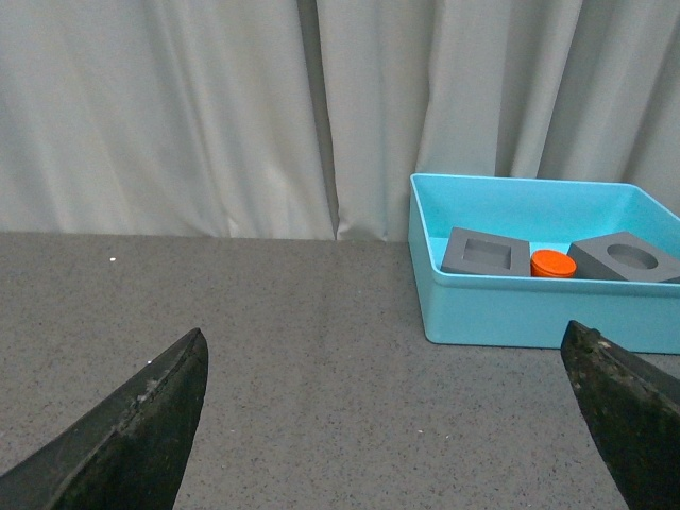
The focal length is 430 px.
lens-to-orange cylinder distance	0.474m
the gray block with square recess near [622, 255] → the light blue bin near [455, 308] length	0.232m
